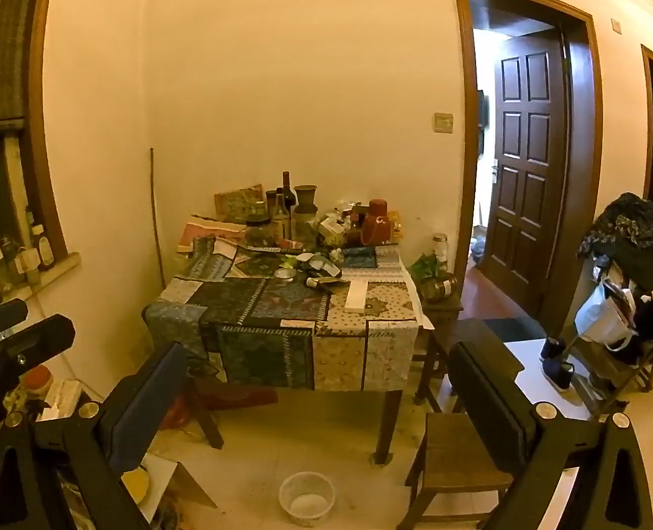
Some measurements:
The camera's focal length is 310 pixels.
Measured in 3D, the distance from the dark panelled door at x=526, y=160 to the red flask at x=377, y=224 is 1.34 m.
Between the trash at x=321, y=267 and the tall ceramic vase at x=305, y=206, the lens is nearest to the trash.
Judging by eye, the red flask at x=377, y=224 is 0.96 m from the camera.
Measured from the camera, the dark panelled door at x=526, y=160 is 1.56 m away.
When the point at x=397, y=121 and the windowsill at x=56, y=267 are compared by distance to the camera, the closer is the windowsill at x=56, y=267.
In this image, the depth of the white bowl-shaped bin at x=307, y=499 is roughly 0.82 m.
